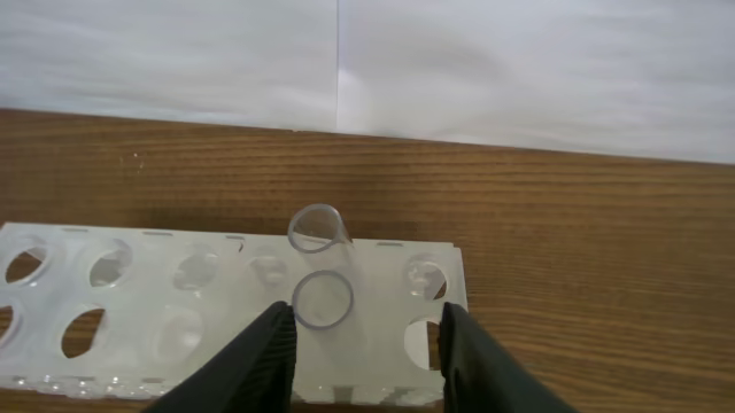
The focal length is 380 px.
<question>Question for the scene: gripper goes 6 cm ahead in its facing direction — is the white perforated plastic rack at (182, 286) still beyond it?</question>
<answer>no</answer>
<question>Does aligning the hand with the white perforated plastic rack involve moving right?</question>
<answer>no</answer>
